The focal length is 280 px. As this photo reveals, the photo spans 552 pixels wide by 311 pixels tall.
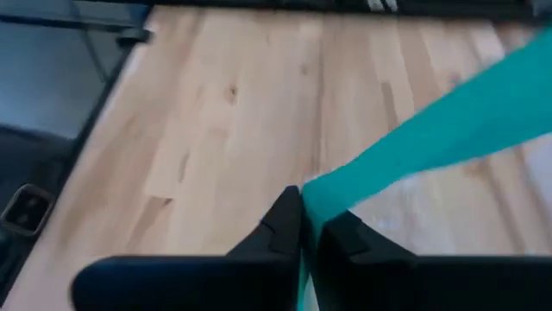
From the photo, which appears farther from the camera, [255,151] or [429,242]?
[255,151]

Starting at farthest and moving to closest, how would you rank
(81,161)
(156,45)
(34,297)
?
(156,45) → (81,161) → (34,297)

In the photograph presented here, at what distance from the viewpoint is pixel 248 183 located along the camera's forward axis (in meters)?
0.338

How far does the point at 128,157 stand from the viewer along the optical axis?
35.7 cm

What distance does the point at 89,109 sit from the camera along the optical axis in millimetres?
399

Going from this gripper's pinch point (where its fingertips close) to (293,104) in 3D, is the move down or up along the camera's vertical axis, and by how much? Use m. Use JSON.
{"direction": "up", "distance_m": 0.089}

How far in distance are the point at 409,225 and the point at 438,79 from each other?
0.248 m

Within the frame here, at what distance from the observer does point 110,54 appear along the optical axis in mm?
458

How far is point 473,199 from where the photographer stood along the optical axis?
32.7cm

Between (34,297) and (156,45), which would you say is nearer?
(34,297)

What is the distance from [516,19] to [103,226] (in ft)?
2.400

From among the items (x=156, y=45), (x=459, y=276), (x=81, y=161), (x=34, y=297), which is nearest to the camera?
(x=459, y=276)

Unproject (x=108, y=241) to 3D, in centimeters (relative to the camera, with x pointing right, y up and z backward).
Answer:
(-18.3, -9.6, -30.2)

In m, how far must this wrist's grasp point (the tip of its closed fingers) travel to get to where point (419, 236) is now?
0.256

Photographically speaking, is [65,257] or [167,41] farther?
[167,41]

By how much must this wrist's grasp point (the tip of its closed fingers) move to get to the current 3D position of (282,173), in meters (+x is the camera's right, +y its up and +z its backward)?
(-0.002, -0.006, -0.236)

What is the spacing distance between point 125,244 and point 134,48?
1.077 ft

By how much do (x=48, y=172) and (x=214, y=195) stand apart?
0.198m

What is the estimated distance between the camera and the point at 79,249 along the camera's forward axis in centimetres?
29.8

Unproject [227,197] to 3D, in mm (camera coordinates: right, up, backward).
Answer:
(-57, -52, -329)

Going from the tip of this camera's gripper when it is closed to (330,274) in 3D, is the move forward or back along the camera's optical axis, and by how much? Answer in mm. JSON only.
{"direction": "back", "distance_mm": 39}

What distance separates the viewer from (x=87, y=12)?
1.705 ft

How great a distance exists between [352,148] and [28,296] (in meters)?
0.385

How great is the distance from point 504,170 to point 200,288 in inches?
16.95

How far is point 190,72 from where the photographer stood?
43.7 cm

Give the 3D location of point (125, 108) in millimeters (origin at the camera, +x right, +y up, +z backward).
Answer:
(-216, 64, -399)

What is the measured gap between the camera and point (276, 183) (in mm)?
338
